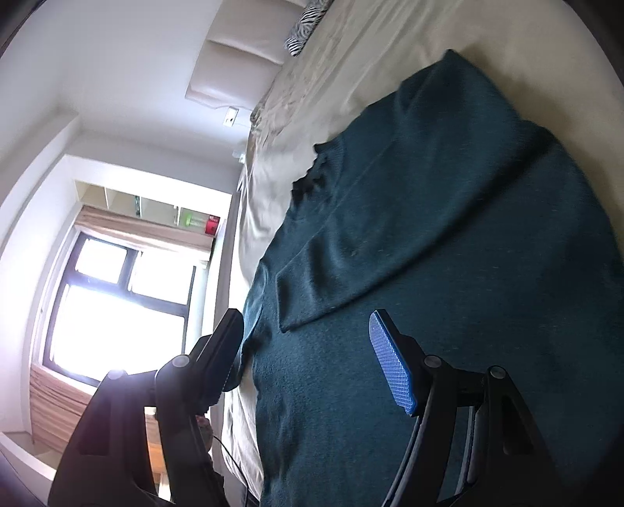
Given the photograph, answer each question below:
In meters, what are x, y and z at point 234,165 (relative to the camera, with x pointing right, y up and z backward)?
(-0.812, 0.991, -2.437)

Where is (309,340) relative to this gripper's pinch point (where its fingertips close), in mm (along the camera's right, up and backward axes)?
(-1, -72, -170)

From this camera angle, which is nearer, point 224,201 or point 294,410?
point 294,410

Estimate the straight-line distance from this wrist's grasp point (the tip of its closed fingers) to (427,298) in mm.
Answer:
97

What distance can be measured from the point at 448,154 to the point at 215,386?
0.220 m

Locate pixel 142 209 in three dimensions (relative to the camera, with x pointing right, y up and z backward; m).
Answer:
(-2.019, 0.568, -2.412)

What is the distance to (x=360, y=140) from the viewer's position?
0.929 ft

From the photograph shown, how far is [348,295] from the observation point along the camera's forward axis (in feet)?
0.805

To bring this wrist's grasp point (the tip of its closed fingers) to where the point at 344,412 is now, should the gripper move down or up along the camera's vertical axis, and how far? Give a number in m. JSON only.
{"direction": "down", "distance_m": 0.123}

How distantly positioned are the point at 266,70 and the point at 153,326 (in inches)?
107.82

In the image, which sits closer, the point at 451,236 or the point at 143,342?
the point at 451,236

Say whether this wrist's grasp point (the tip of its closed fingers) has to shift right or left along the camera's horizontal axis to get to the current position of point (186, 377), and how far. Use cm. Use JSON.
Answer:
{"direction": "left", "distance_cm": 4.2}

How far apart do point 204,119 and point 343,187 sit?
226.1cm

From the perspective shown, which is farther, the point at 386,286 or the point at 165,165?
the point at 165,165

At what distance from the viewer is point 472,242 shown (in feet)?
0.461

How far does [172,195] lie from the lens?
2244 mm

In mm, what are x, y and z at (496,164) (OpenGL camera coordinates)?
(127, 62, -119)

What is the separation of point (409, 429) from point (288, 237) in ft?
1.114

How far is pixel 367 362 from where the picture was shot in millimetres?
205

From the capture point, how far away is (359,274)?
0.781 ft

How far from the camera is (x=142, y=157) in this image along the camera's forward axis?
194.4cm

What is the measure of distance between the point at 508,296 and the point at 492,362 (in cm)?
4.2

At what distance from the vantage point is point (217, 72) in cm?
137.0

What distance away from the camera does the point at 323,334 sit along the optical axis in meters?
0.277

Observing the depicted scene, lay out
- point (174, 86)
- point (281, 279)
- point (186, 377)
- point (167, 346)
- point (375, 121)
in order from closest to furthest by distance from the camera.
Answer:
point (186, 377)
point (375, 121)
point (281, 279)
point (174, 86)
point (167, 346)

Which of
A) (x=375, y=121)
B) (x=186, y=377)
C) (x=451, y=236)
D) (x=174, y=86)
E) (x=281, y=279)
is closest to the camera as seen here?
(x=186, y=377)

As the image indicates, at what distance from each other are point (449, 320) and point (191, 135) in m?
2.620
